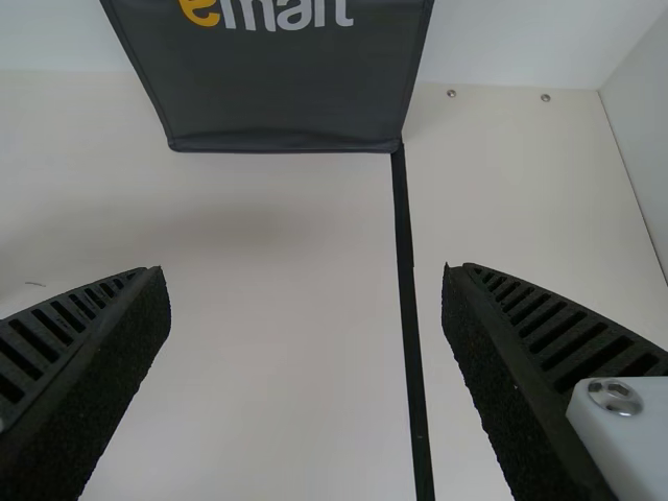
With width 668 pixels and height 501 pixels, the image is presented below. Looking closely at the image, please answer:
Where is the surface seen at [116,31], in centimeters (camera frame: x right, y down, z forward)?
(-20.3, -20.3, 37.8)

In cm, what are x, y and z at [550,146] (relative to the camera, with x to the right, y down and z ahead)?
(29.7, -14.3, 56.1)

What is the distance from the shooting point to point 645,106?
1.714ft

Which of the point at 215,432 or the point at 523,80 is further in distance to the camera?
the point at 523,80

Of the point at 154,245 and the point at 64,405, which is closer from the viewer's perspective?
the point at 64,405

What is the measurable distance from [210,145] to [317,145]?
5.34 inches

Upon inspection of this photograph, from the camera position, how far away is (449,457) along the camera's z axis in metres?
0.389

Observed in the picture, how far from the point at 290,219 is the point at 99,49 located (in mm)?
357

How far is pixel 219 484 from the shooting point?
14.57 inches

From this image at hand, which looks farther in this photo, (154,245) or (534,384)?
(154,245)

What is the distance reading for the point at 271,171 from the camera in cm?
51.9

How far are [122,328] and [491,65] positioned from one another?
618 millimetres

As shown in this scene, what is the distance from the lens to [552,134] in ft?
1.870

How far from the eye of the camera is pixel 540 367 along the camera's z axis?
0.246ft

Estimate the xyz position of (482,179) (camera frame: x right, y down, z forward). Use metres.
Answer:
(0.192, -0.092, 0.531)

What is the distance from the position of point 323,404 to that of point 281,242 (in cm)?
18.4

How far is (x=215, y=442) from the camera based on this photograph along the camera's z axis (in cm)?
38.5

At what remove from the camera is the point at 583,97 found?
60.4 centimetres

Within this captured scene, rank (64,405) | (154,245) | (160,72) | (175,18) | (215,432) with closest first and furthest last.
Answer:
1. (64,405)
2. (175,18)
3. (215,432)
4. (160,72)
5. (154,245)

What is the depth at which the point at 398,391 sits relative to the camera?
1.354 ft

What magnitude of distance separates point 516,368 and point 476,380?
1.8 centimetres

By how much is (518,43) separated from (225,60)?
390mm

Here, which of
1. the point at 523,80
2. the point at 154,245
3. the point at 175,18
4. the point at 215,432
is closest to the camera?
the point at 175,18
